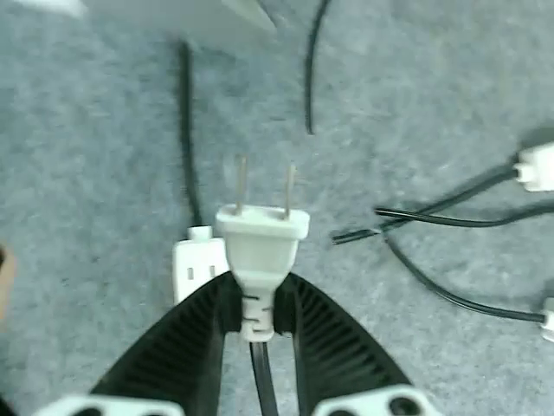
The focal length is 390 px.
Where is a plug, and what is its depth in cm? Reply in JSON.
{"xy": [262, 236], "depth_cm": 11.8}
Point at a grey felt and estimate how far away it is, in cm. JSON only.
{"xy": [434, 88], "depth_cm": 25.1}
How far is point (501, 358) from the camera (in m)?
0.259
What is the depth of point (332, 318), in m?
0.103
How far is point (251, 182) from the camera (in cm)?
23.3
